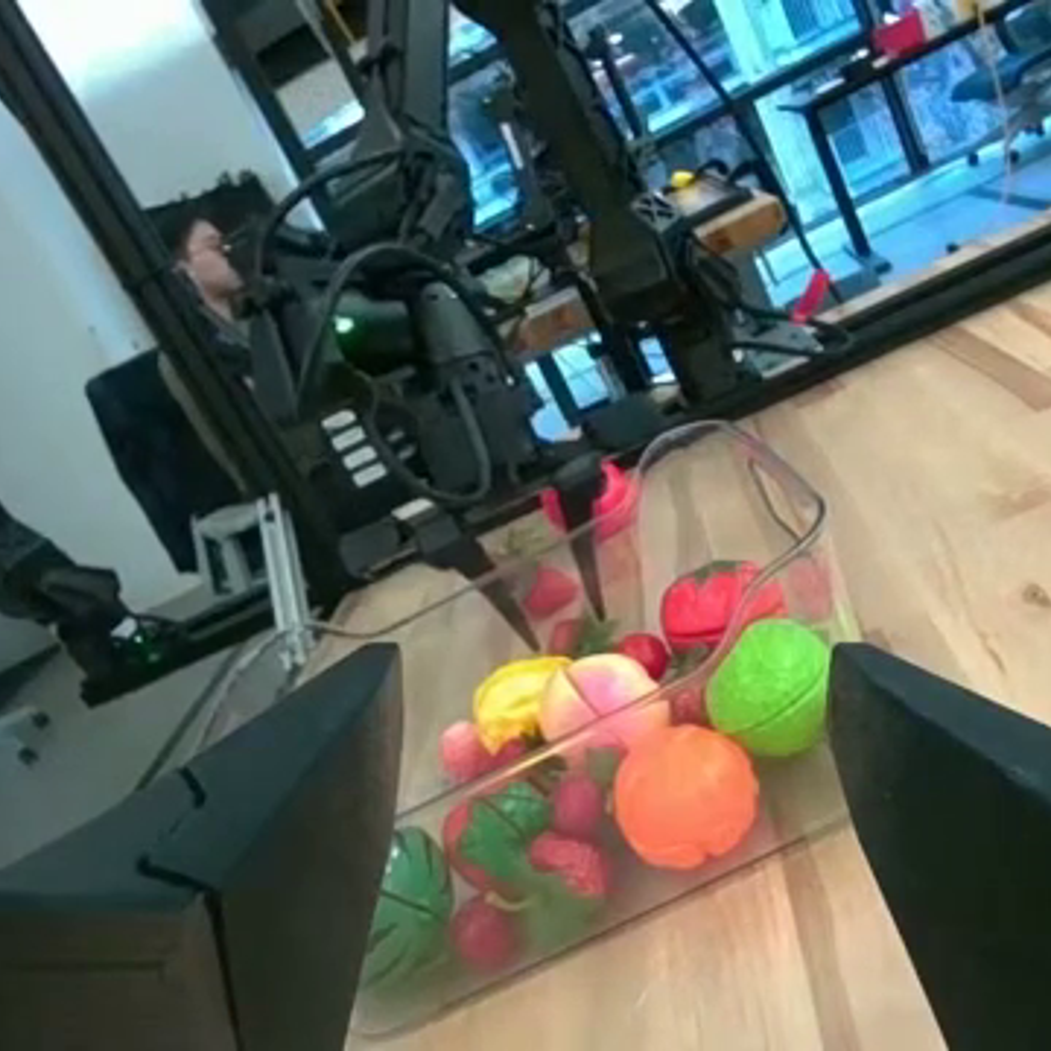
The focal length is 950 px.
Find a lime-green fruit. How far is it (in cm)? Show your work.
Position in the image: (772, 675)
Edges: (767, 620), (767, 754)
Apparent span = 754 − 620 = 134 px
Physical span ≈ 4.4 cm
Depth = focal length × physical span / apparent span = 950 × 4.4 / 134 = 31.2 cm
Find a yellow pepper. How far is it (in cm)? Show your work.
Position in the image: (506, 705)
Edges: (487, 749), (532, 658)
Apparent span = √((532 − 487)² + (749 − 658)²) = 102 px
Physical span ≈ 4.0 cm
Depth = focal length × physical span / apparent span = 950 × 4.0 / 102 = 37.3 cm
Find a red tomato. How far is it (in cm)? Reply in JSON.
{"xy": [702, 599], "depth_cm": 37.9}
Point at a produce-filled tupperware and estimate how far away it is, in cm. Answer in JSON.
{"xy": [617, 769], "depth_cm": 30.6}
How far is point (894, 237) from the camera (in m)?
3.392
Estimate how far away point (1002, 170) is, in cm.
349.8
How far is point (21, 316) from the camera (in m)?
3.754
